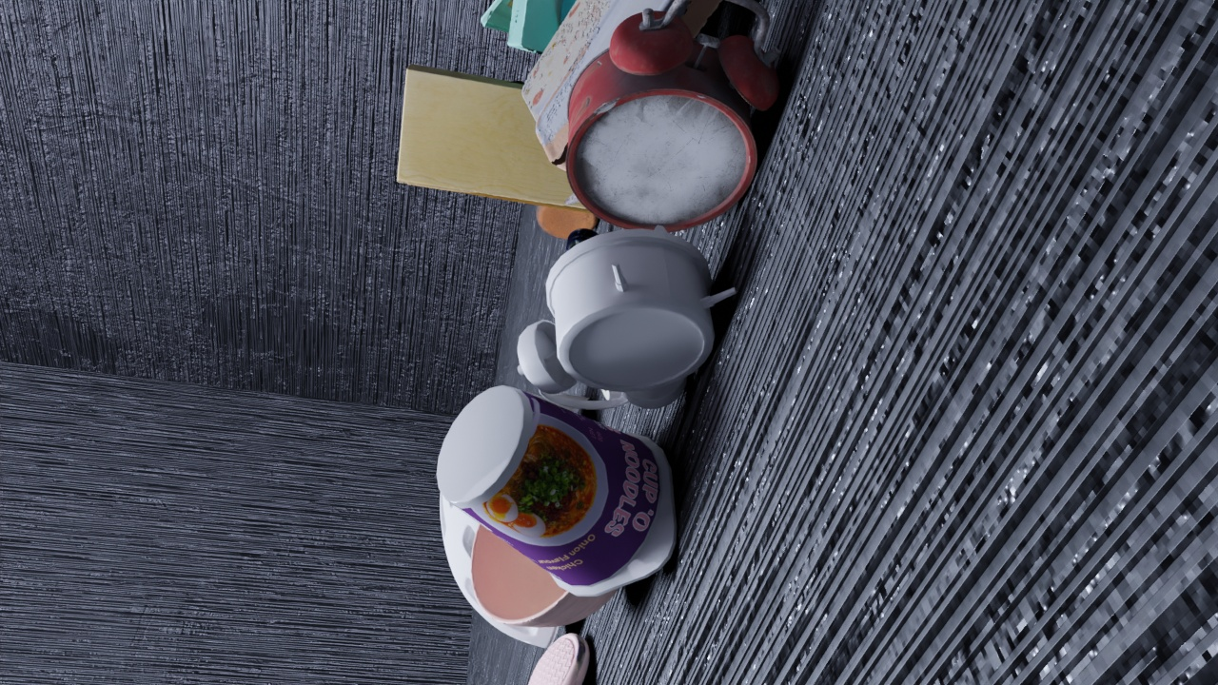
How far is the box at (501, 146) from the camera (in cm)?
101.7
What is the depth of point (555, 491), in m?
0.519
